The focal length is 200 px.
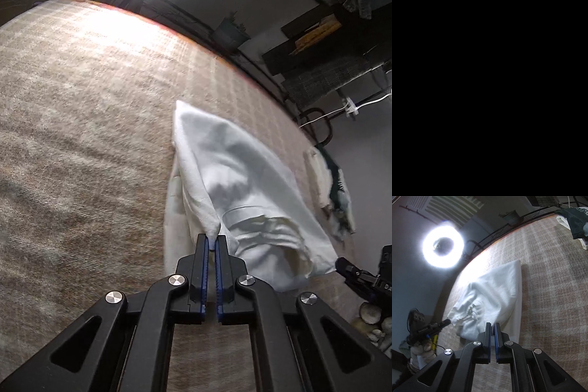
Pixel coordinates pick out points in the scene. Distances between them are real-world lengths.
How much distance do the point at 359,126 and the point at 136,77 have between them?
1.675m

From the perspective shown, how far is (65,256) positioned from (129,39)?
0.308 metres

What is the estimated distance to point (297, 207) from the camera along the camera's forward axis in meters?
0.248

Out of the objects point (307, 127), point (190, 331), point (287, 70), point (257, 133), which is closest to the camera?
point (190, 331)

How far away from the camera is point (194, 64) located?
0.307 meters

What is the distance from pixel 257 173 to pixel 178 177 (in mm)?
118

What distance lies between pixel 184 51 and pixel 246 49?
1181mm

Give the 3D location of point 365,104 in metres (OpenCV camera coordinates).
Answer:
(0.893, -0.490, 0.698)

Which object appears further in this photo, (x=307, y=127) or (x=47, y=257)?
(x=307, y=127)

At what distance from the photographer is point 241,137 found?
0.250 metres

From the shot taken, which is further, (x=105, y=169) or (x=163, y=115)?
(x=163, y=115)

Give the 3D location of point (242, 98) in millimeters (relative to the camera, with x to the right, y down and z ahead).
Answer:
(91, -198, 365)

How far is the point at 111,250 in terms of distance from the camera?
14.1cm

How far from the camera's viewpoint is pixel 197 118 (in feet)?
0.737

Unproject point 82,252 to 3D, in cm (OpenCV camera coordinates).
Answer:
(-8.4, 4.2, 12.7)

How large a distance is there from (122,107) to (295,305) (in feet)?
0.726

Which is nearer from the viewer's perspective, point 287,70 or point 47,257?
point 47,257

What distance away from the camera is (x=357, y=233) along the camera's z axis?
3.345 ft

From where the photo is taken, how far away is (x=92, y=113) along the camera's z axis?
6.53 inches

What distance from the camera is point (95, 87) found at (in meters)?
0.176

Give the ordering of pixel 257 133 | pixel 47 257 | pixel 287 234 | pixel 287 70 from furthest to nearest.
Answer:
pixel 287 70
pixel 257 133
pixel 287 234
pixel 47 257

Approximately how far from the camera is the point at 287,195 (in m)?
0.250

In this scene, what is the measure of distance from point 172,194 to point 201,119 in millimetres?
103
